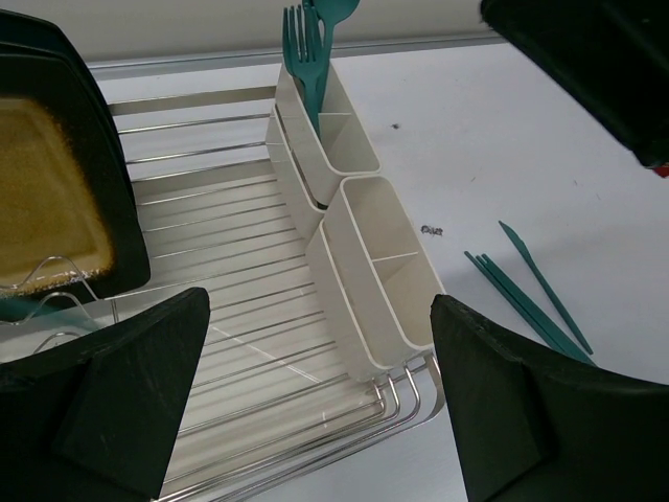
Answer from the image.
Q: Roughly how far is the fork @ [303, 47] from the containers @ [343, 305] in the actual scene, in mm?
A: 183 millimeters
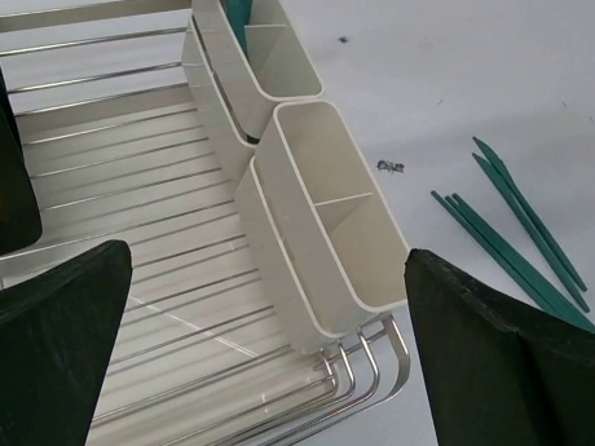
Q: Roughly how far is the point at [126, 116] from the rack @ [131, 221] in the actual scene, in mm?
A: 100 millimeters
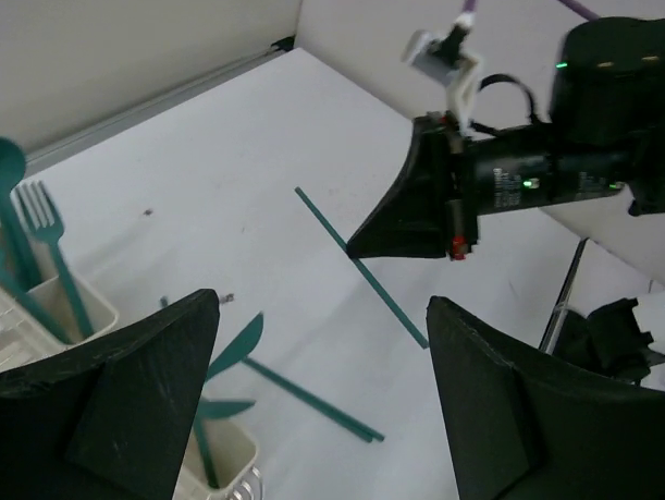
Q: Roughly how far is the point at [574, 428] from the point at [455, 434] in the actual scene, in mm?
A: 60 millimeters
